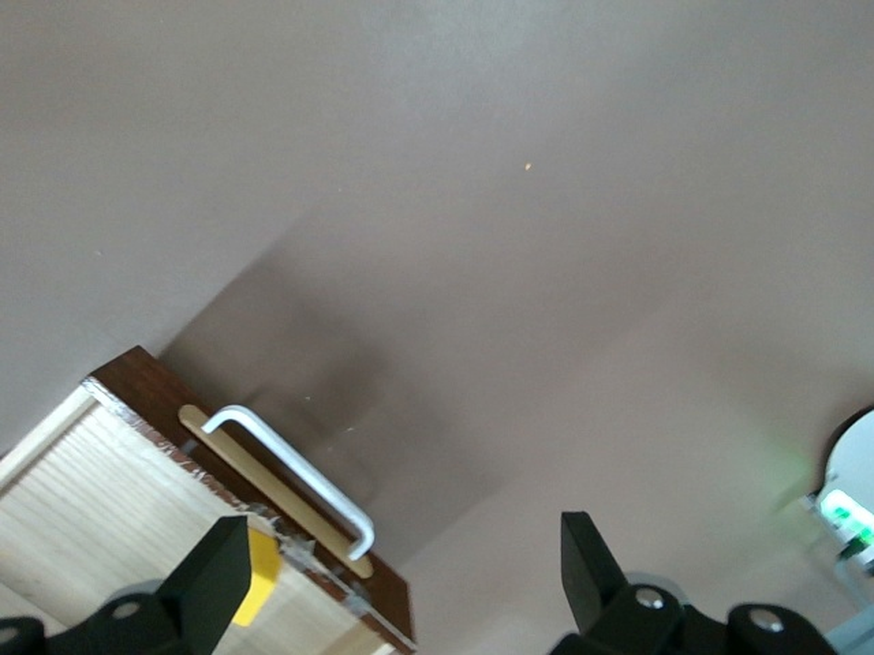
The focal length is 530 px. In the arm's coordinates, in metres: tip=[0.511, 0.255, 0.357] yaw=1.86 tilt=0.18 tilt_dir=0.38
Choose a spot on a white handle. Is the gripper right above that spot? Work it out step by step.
White handle: at (241, 415)
Spot straight below the gripper: (418, 280)
Gap right in the picture ≈ -0.134 m
Gap up in the picture ≈ -0.073 m
Picture right, in the arm's axes = (cos(yaw), sin(yaw)) = (cos(1.86), sin(1.86)) = (-0.285, 0.958)
Picture up, in the arm's axes = (-sin(yaw), cos(yaw)) = (-0.958, -0.285)
Move = gap right * picture right + gap up * picture up = -0.134 * (-0.285, 0.958) + (-0.073) * (-0.958, -0.285) = (0.108, -0.108) m
Target = tip + move = (0.511, 0.255) + (0.108, -0.108) = (0.619, 0.147) m
Distance to move = sqrt(0.108^2 + (-0.108)^2) = 0.153 m
Lined up (within 0.02 m)? 0.153 >= 0.02, so no
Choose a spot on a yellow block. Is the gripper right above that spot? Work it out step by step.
Yellow block: at (265, 556)
Spot straight below the gripper: (418, 280)
Gap right in the picture ≈ -0.128 m
Gap up in the picture ≈ -0.200 m
Picture right, in the arm's axes = (cos(yaw), sin(yaw)) = (cos(1.86), sin(1.86)) = (-0.285, 0.958)
Picture up, in the arm's axes = (-sin(yaw), cos(yaw)) = (-0.958, -0.285)
Move = gap right * picture right + gap up * picture up = -0.128 * (-0.285, 0.958) + (-0.200) * (-0.958, -0.285) = (0.228, -0.066) m
Target = tip + move = (0.511, 0.255) + (0.228, -0.066) = (0.739, 0.189) m
Distance to move = sqrt(0.228^2 + (-0.066)^2) = 0.237 m
Lined up (within 0.02 m)? 0.237 >= 0.02, so no
